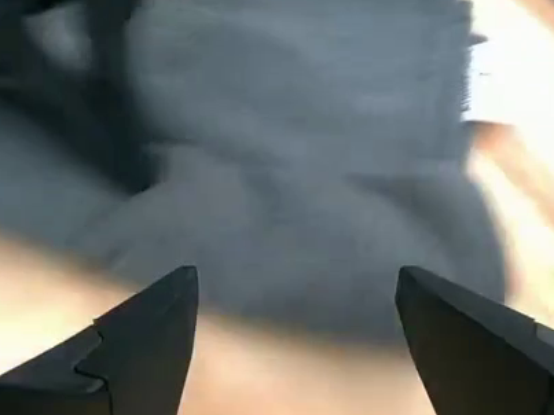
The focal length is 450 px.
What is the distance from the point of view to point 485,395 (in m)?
0.073

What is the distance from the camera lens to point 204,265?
163mm

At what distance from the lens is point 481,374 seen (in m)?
0.074

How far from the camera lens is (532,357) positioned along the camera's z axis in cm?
6.4

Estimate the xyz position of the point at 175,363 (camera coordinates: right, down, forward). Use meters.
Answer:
(-0.019, 0.030, 0.084)

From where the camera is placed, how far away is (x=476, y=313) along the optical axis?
7.9 centimetres

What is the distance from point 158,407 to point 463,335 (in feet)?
0.179

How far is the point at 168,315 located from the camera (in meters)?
0.078

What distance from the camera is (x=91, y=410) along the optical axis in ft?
0.168

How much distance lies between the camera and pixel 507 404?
0.067 meters

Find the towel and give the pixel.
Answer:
(290, 198)

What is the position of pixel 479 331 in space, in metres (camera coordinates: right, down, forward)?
(0.033, 0.021, 0.074)

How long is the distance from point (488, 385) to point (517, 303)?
12.9cm
